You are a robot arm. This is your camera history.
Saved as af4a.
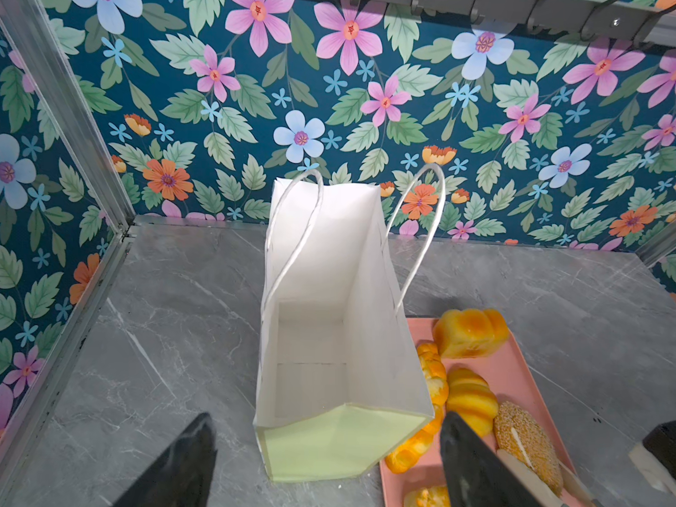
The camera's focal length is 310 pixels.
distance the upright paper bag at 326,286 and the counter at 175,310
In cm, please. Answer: About 25.6 cm
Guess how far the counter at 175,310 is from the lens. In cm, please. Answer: About 48.8 cm
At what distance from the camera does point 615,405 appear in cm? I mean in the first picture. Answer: About 49.7 cm
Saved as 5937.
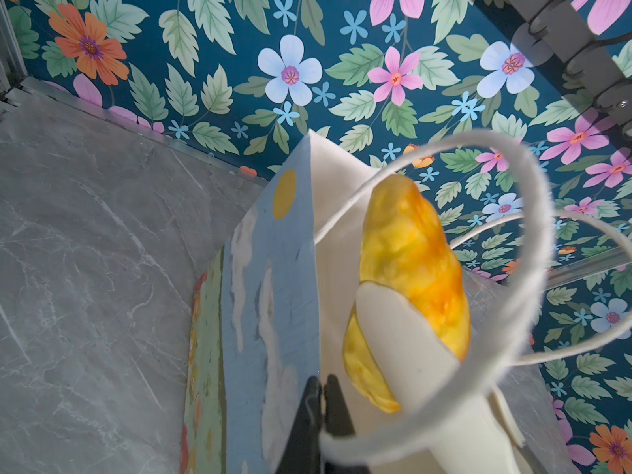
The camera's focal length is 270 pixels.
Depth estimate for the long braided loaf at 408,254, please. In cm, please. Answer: About 11.0 cm
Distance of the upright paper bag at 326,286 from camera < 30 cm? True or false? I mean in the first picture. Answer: False
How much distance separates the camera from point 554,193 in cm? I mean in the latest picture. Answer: About 51.3 cm
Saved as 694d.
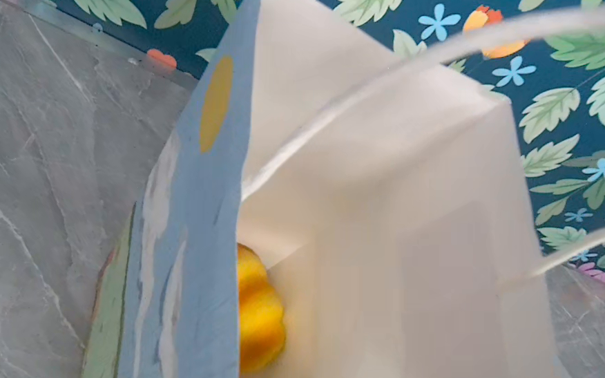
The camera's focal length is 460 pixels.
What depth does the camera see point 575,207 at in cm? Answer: About 64.3 cm
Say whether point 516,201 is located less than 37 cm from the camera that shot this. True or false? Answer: True
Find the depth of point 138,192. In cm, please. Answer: About 38.7 cm
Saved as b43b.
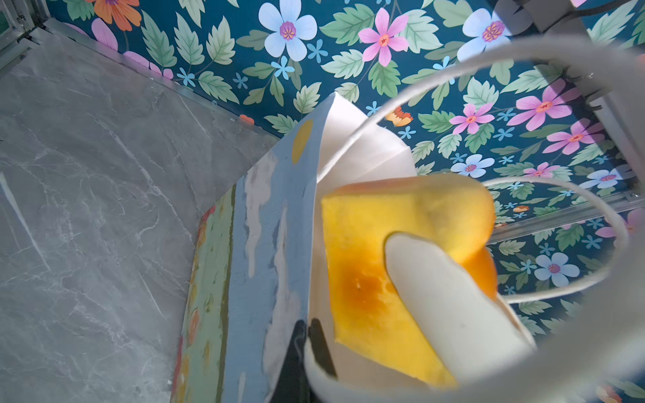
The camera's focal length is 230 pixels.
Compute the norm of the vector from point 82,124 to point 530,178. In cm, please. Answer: About 86.3 cm
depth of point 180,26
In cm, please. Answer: About 35.4 cm
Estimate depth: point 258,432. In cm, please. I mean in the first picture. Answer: About 18.1 cm
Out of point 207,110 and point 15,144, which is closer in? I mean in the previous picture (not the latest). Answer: Point 207,110
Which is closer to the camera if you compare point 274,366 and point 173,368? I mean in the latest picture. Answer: Point 274,366
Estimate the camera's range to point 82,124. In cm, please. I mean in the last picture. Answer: About 31.3 cm
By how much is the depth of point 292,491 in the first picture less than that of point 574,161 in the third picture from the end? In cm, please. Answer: 8.5 cm
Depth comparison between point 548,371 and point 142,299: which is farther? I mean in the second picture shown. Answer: Point 548,371
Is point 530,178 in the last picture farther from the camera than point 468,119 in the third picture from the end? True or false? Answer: True
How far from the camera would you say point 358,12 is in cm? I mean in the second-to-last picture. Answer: About 44.5 cm
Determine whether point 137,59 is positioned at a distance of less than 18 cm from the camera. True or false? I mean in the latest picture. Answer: False
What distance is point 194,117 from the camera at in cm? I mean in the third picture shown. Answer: About 16.6 cm
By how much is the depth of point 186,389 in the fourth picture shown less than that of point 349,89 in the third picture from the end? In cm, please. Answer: 17.3 cm
